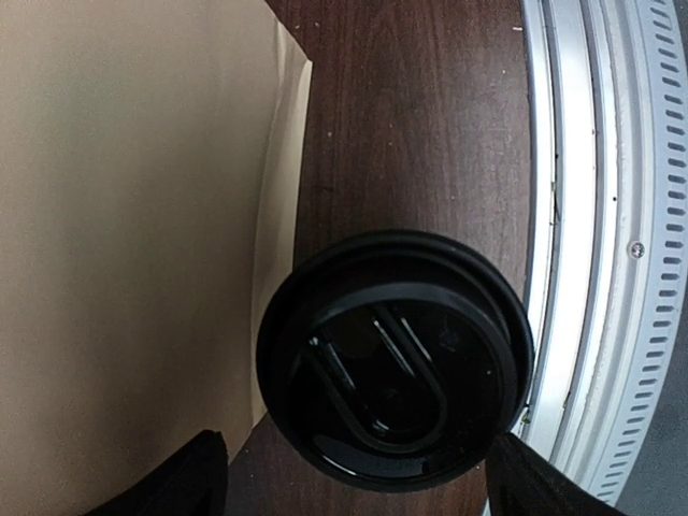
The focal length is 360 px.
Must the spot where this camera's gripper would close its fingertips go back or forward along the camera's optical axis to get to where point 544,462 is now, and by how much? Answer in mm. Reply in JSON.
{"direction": "back", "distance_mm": 22}

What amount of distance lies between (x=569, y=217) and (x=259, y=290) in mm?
180

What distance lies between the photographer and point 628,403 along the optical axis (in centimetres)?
20.0

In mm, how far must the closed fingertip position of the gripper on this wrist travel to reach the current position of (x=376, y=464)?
16

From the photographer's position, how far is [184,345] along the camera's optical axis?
107mm

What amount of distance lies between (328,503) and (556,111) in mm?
326

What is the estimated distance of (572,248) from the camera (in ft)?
0.63

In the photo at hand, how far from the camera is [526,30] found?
17.1 centimetres

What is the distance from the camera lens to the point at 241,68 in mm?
111

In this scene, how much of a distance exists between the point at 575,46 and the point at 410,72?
11.0cm

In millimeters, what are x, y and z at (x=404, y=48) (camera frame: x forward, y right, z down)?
(185, 30, -130)

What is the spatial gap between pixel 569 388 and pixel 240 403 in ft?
0.68

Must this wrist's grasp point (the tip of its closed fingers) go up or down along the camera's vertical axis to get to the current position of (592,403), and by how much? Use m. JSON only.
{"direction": "down", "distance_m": 0.042}

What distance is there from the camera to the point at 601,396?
20.3 centimetres

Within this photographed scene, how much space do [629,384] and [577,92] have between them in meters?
0.20

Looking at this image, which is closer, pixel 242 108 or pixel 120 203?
pixel 120 203

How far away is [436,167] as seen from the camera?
0.20m

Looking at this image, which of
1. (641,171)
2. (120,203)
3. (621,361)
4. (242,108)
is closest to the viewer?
(120,203)

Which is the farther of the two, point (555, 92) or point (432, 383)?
point (555, 92)

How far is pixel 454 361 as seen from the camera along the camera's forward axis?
9.4cm

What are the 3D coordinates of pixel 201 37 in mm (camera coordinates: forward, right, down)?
(83, -44, -67)

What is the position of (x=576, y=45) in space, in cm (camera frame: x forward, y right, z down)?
(16.7, 14.0, -14.0)

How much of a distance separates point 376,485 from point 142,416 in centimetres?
7.6

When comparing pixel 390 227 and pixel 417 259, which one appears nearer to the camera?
pixel 417 259

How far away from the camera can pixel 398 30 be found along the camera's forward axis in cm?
18.3

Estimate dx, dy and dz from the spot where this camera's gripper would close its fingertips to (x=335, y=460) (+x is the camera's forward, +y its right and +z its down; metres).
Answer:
(0.011, -0.007, 0.008)

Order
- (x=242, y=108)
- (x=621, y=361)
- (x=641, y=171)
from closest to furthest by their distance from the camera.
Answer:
1. (x=242, y=108)
2. (x=641, y=171)
3. (x=621, y=361)
